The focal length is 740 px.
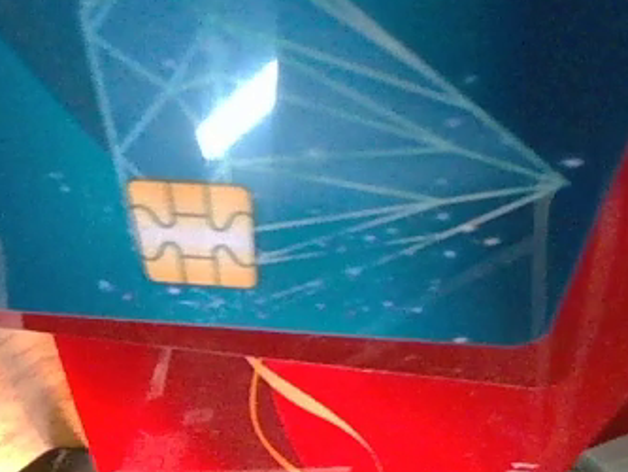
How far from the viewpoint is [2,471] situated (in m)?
0.097

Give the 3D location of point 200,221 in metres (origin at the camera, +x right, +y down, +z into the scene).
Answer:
(-0.008, -0.001, 0.052)

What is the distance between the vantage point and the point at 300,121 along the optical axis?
4.5 cm

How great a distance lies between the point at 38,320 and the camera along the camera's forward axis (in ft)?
0.208

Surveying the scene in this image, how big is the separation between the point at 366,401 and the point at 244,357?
0.51 inches

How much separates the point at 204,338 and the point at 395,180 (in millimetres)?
25

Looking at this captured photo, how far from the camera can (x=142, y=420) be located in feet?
0.255

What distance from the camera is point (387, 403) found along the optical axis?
70 millimetres

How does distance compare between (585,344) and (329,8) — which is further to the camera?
(585,344)

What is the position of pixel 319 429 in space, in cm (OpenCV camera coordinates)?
(0.1, 2.0, 7.6)

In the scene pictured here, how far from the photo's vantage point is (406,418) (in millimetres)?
72

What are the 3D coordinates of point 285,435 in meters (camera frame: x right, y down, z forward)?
(-0.003, 0.021, 0.077)

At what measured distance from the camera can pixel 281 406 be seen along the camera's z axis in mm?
72

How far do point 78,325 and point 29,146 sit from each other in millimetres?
20

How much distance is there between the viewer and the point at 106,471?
0.296ft

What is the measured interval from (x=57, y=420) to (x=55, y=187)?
4.1cm

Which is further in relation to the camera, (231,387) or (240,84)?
(231,387)

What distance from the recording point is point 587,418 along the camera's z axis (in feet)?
0.235
